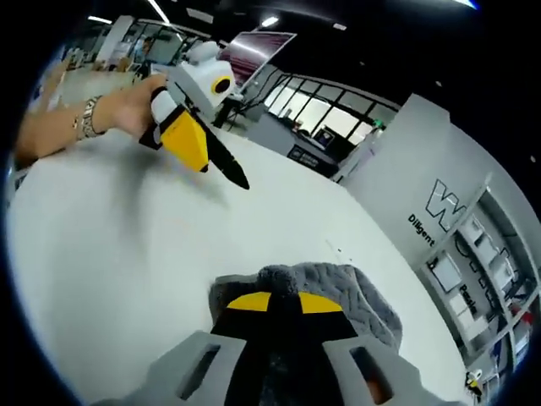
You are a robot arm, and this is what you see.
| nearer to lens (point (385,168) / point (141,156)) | point (141,156) |
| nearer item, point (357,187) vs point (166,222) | point (166,222) |
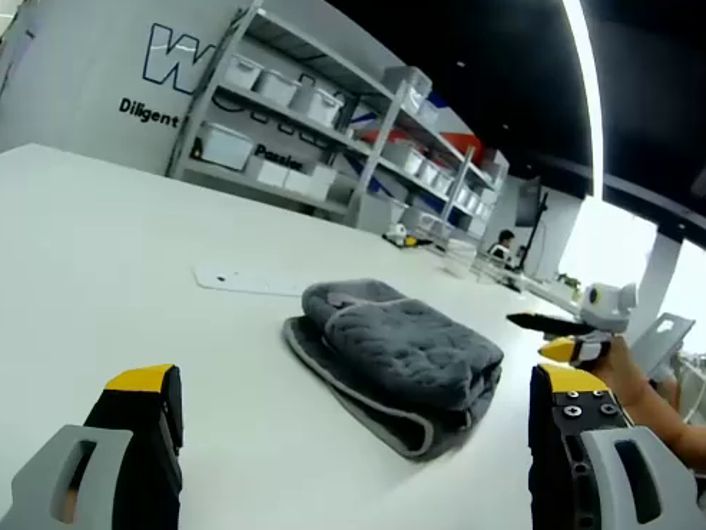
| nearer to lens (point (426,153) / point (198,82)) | point (198,82) |
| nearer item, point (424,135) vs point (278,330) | point (278,330) |
